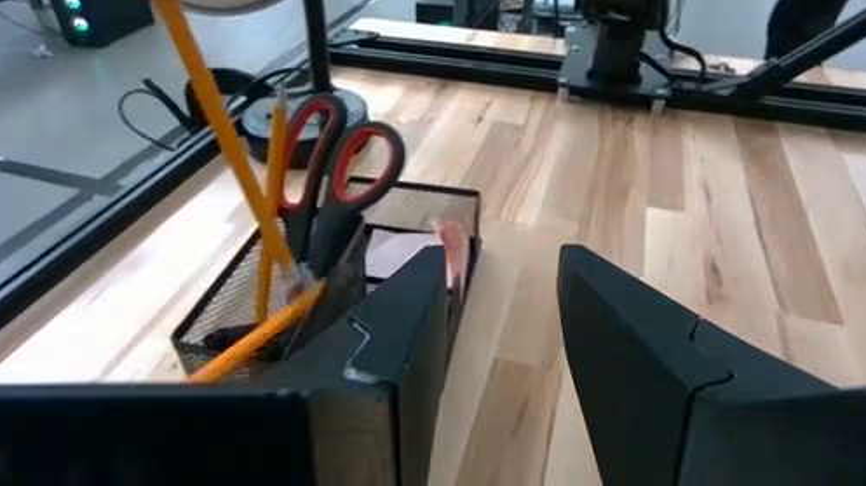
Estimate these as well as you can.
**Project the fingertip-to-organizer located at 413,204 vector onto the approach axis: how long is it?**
around 30.4 cm

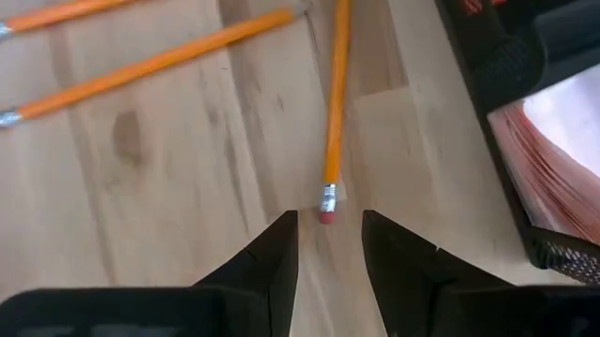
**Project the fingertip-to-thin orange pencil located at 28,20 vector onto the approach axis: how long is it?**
around 8.8 cm

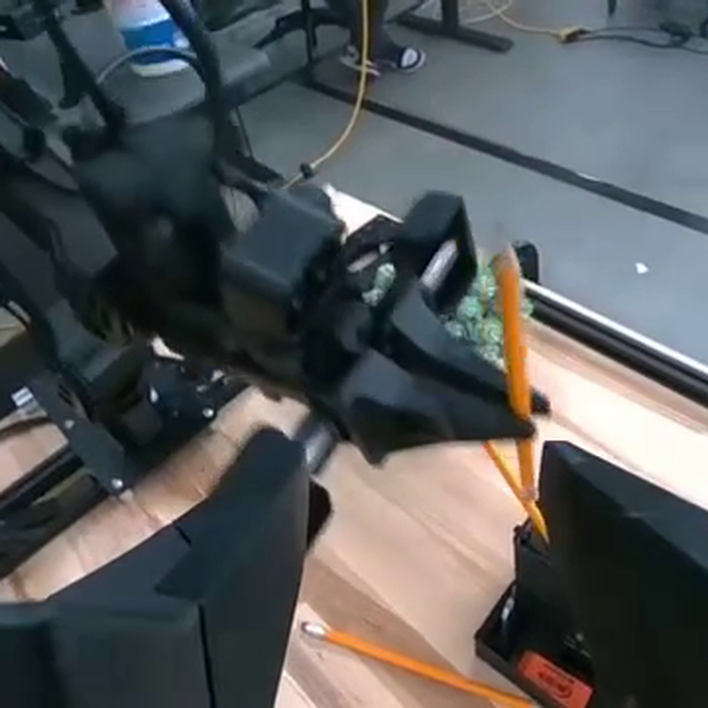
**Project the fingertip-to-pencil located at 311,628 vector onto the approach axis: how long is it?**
around 28.8 cm

